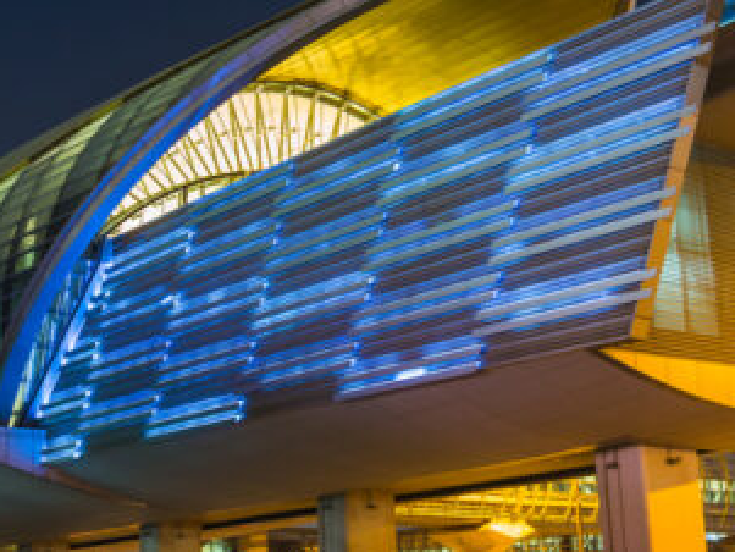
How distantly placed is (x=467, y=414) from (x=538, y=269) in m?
4.35

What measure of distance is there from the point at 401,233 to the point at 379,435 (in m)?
5.11

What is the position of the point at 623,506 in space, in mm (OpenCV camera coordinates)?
(5553, 5063, 30412)

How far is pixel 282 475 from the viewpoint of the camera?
36.7 m

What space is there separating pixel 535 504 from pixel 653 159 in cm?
3543

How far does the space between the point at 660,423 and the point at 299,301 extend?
8876 mm

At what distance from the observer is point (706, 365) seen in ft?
89.9

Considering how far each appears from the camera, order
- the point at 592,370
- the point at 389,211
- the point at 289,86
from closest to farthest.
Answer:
1. the point at 592,370
2. the point at 389,211
3. the point at 289,86

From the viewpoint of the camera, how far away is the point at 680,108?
25.0 metres

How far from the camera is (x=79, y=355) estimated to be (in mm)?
40472

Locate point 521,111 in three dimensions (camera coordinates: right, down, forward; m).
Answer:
(3.14, -3.42, 28.46)

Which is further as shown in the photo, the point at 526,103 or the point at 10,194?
the point at 10,194

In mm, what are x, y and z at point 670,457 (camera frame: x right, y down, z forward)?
(6620, 4024, 30786)

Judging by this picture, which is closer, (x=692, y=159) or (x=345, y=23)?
(x=692, y=159)

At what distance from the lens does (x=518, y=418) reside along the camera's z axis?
29.2 m

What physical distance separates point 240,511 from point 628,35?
23.0m

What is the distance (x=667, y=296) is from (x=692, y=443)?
5.15 m

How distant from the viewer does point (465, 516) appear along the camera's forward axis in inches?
2071

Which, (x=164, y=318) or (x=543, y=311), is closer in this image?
(x=543, y=311)

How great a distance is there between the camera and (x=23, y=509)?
4586cm

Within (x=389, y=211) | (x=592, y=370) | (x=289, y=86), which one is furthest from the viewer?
(x=289, y=86)

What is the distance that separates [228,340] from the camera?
113 ft

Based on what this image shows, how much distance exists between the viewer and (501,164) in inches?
1118
